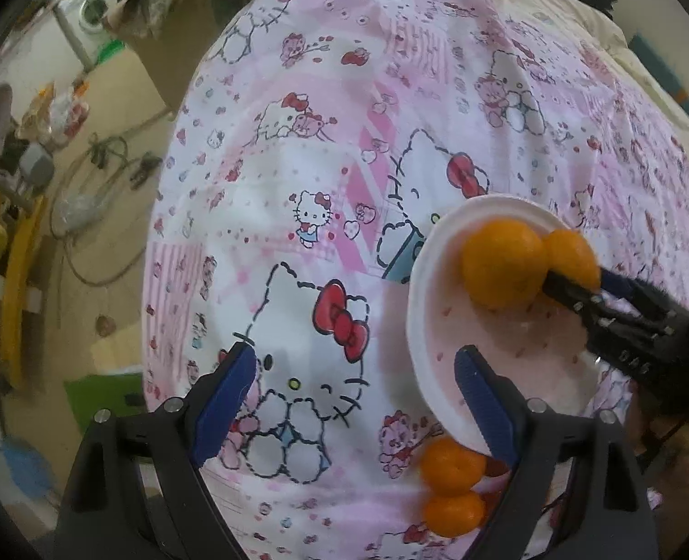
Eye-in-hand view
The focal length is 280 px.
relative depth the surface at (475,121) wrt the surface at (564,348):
37 millimeters
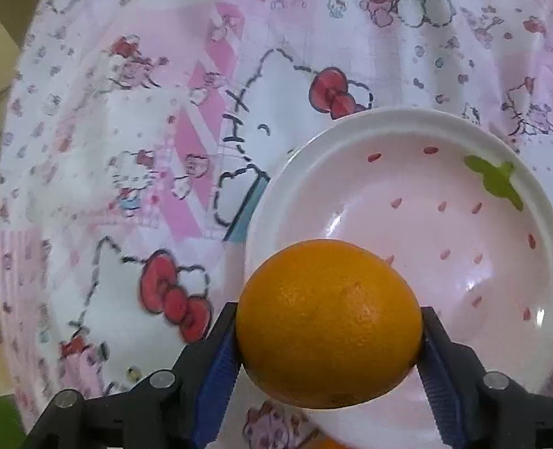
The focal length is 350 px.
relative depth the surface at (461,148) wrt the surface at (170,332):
33 millimeters
